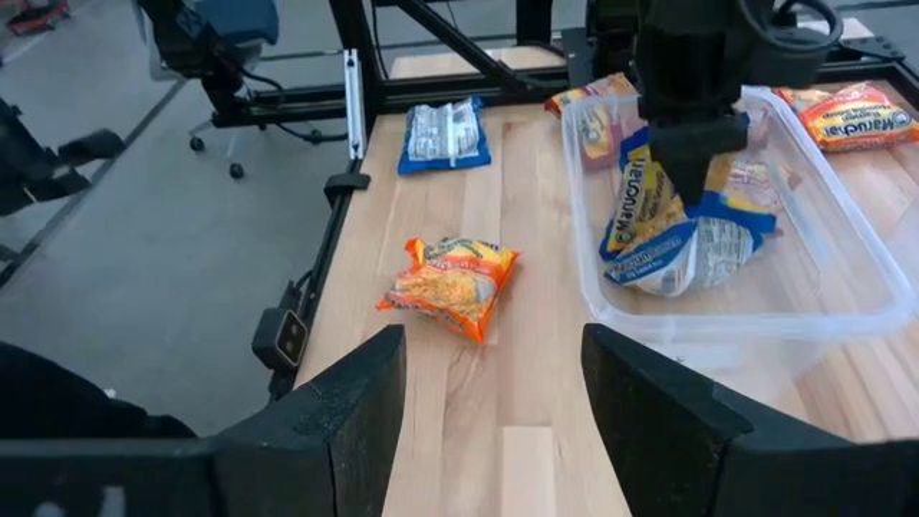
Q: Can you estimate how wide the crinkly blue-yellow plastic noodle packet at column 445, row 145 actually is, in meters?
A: Approximately 0.109 meters.
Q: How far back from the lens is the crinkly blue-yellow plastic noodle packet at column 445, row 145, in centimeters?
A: Estimated at 62.3 centimeters.
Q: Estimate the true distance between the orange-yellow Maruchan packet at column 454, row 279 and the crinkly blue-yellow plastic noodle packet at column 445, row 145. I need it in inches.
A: About 9.7 inches apart.
